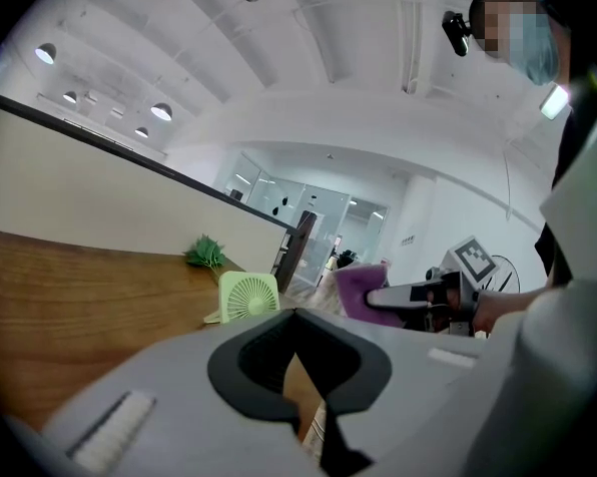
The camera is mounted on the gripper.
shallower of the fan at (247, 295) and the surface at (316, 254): the fan at (247, 295)
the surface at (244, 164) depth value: 3.52 meters
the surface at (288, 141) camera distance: 1.93 meters
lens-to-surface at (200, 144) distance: 2.87 meters
